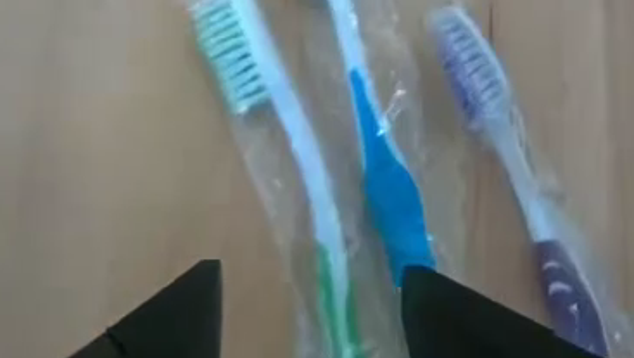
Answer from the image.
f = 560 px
distance from camera to the green toothbrush at x=315, y=180:
0.136 meters
Euclidean the surface at x=125, y=71–the surface at x=583, y=165:
0.123 meters
the purple toothbrush at x=565, y=289 z-depth:
0.150 meters
the surface at x=386, y=121 distance from viewpoint:
0.142 meters
farther from camera (the surface at x=125, y=71 vs the surface at x=583, y=165):
the surface at x=583, y=165
sensor-to-blue toothbrush at x=370, y=132 distance:
0.140 meters
